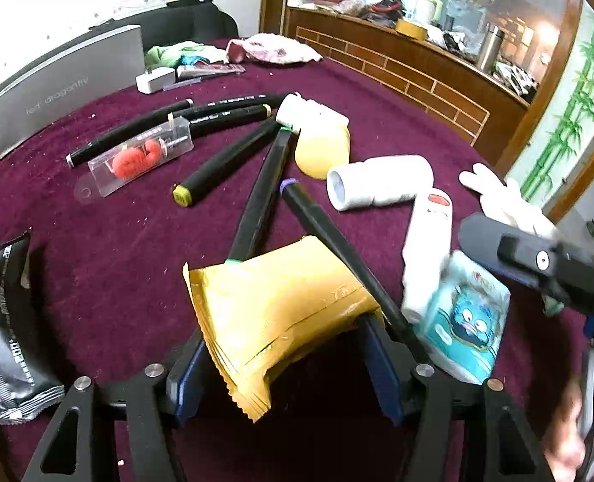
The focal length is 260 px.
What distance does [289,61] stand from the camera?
349mm

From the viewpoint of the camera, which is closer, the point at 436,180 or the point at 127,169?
the point at 127,169

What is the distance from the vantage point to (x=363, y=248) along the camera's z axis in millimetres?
161

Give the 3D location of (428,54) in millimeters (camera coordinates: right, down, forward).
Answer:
(427, -604, 595)

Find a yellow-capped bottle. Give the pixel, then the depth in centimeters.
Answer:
[322, 150], 17.5 centimeters

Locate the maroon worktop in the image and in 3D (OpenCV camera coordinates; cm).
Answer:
(74, 228), at (-16.3, -1.2, 13.9)

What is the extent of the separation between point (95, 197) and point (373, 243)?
211 millimetres

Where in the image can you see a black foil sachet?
(5, 329)

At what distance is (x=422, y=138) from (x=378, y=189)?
16.6 cm

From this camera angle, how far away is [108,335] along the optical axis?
10.5 centimetres

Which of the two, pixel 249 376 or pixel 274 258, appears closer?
pixel 249 376

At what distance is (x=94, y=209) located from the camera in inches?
5.96

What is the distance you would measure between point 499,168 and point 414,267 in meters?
0.838

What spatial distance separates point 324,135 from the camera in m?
0.172

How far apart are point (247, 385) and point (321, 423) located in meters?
0.052

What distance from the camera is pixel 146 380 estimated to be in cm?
6.2

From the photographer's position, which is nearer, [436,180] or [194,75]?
[436,180]

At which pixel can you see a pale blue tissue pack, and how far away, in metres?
(462,318), 0.118 metres

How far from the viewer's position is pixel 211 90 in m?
0.279

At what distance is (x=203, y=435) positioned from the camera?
0.285 ft

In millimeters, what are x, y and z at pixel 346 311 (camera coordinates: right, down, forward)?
(19, 26, 94)
